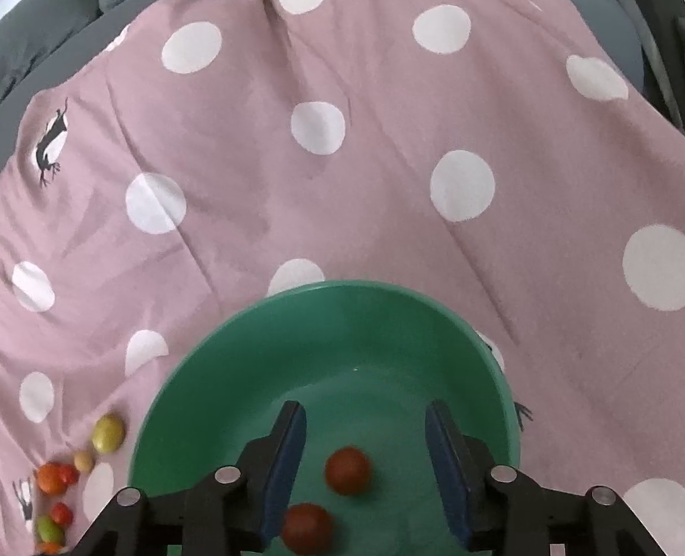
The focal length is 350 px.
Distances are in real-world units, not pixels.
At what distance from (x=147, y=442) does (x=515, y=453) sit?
0.198m

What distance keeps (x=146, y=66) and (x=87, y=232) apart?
0.189 m

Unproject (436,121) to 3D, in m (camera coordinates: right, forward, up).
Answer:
(0.089, 0.310, 0.157)

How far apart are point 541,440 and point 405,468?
9.3 centimetres

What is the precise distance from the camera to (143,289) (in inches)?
13.74

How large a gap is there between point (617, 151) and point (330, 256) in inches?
11.69

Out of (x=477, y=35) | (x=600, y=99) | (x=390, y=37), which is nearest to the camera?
(x=600, y=99)

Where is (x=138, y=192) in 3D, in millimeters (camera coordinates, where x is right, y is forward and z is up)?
(-213, 311, 94)

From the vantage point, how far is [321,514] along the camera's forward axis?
15.7 centimetres

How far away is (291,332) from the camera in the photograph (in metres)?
0.227

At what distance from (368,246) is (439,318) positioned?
193 millimetres

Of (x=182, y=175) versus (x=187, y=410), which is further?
(x=182, y=175)

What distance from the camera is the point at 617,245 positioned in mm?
208

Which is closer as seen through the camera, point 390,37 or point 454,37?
point 454,37

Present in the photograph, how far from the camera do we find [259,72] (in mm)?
323

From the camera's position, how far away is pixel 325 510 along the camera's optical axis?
0.162 meters

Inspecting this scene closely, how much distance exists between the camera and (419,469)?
173mm

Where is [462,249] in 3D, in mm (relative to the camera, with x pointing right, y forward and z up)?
(106, 295, 27)

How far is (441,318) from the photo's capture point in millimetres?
162

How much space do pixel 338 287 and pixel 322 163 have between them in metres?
0.216

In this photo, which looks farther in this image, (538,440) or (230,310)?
(230,310)

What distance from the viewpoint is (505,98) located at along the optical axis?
27.0 cm

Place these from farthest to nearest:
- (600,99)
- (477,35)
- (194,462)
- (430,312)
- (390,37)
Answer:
1. (390,37)
2. (477,35)
3. (600,99)
4. (194,462)
5. (430,312)
